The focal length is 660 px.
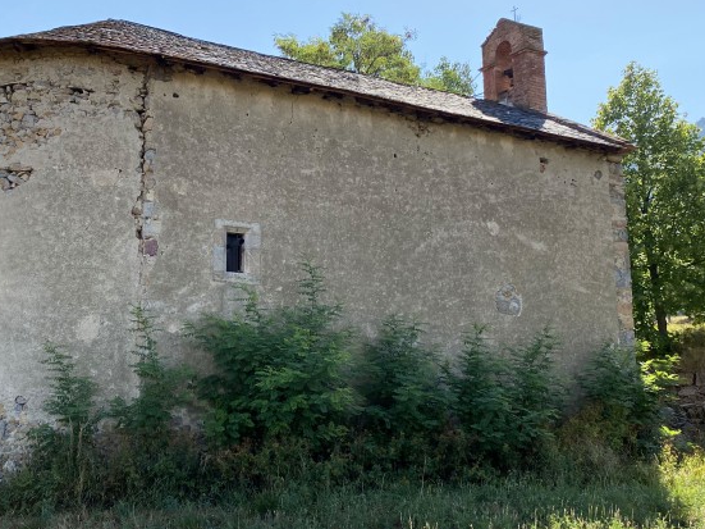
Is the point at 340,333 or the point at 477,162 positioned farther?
the point at 477,162

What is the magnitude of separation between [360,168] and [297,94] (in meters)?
1.42

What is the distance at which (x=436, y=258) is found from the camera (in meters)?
10.4

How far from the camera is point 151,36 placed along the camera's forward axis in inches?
373

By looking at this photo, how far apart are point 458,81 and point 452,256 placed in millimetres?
16871

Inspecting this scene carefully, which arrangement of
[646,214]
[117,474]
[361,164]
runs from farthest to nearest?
[646,214]
[361,164]
[117,474]

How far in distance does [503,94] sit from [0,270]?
37.0 ft

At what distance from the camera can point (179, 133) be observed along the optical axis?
28.0 ft

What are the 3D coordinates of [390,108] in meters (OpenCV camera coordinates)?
(0.59, -2.43, 10.35)

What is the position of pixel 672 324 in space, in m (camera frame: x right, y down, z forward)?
(11.23, 2.11, 24.21)

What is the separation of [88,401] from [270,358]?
6.94 ft

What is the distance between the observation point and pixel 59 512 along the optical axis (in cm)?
654

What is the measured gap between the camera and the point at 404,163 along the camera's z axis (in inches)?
408

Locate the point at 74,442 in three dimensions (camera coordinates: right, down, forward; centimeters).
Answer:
(-306, 196, 716)

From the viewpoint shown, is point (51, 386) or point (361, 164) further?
point (361, 164)

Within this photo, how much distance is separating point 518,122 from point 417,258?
11.0ft

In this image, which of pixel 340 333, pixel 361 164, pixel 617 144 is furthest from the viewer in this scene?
pixel 617 144

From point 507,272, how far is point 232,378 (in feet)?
17.1

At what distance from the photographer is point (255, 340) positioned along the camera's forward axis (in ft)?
25.5

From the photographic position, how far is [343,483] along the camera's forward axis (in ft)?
24.5

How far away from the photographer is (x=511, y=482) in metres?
7.74

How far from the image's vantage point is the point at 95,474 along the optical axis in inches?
273

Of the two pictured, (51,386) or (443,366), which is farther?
(443,366)
